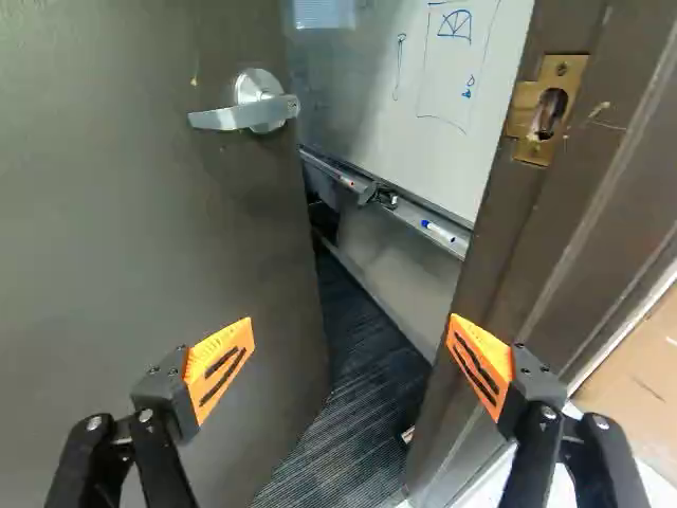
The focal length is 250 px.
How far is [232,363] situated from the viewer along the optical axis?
5.99 inches

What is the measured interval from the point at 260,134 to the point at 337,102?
0.746 meters

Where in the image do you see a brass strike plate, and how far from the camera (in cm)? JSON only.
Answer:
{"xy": [547, 111], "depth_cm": 18.0}

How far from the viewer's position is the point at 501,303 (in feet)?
0.831

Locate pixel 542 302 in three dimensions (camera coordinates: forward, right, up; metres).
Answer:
(0.217, 0.169, -0.034)

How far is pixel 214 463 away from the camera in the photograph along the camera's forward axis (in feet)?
1.821

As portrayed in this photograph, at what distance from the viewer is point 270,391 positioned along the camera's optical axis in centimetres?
65.5

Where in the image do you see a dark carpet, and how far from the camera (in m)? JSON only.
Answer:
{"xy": [349, 423], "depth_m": 0.929}

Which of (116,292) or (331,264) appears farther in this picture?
(331,264)

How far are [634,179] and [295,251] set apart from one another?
50.9cm

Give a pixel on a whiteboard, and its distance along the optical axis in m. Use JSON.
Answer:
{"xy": [456, 95], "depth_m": 0.558}

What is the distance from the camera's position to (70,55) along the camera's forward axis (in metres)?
0.215

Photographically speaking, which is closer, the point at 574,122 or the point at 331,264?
the point at 574,122

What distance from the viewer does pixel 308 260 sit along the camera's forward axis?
0.611 m

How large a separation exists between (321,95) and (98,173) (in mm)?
1070

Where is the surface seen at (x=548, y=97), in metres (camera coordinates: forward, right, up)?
(0.176, 0.143, 0.118)

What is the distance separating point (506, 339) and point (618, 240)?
13.5cm

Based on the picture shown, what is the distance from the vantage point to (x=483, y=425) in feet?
1.161

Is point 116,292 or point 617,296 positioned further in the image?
point 116,292

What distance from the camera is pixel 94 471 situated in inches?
3.16
